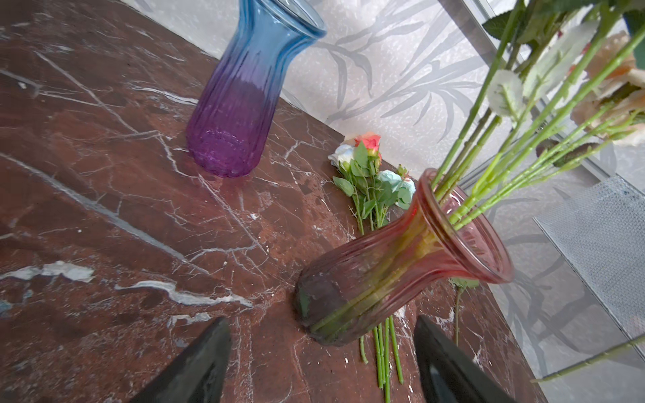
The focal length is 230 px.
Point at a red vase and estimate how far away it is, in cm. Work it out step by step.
Position in the image: (352, 287)
Endpoints: (295, 291), (485, 218)
Span in pixels = sqrt((485 - 295)**2 + (291 - 218)**2) = 204 px
Physical span ~ 21.8 cm
Depth = focal length * physical span / span in pixels = 230 * 21.8 / 204 = 24.6 cm
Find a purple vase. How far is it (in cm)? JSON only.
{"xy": [278, 26], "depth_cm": 20.8}
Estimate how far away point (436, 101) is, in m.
0.668
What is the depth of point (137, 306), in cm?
20.6
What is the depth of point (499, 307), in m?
0.650
